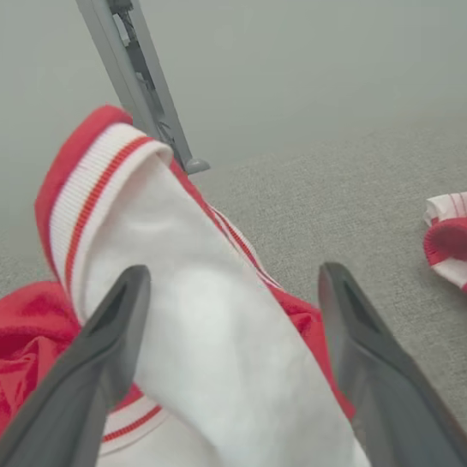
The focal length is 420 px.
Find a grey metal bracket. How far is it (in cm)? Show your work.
Pixel: (104, 2)
Edges: (95, 43), (145, 21)
Apparent span = √((145 - 95)² + (43 - 21)²) = 55 px
True span ≈ 7.3 cm
Depth = focal length × true span / apparent span = 420 × 7.3 / 55 = 55.7 cm
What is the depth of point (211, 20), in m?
0.572
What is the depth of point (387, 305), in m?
0.201
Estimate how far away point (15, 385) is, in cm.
16.8
